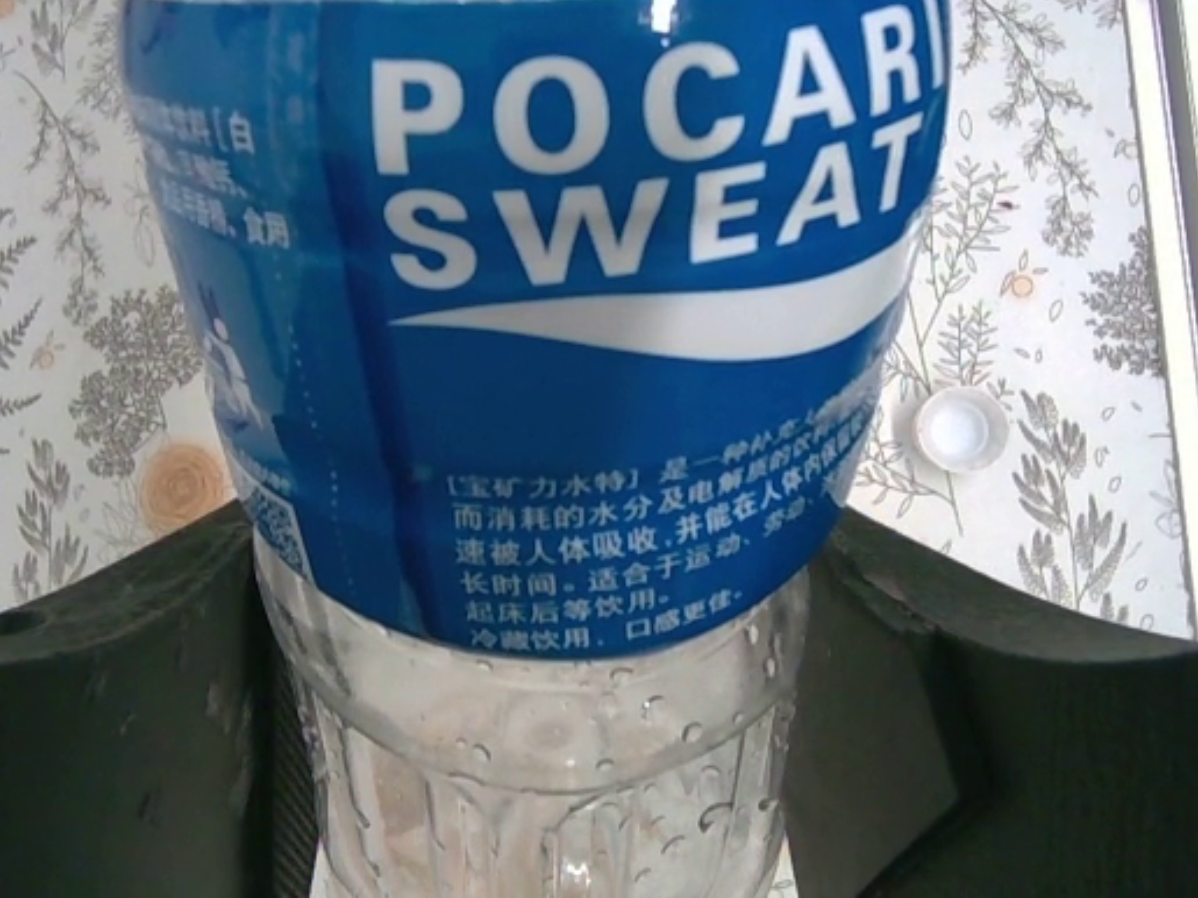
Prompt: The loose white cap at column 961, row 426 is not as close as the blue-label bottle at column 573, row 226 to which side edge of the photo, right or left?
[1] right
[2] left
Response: 2

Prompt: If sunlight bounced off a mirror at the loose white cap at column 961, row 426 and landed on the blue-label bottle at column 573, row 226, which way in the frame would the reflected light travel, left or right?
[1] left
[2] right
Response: 1

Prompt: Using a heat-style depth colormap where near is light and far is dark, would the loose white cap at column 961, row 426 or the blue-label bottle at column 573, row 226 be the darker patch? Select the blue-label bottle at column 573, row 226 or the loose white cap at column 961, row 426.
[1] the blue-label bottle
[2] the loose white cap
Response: 2

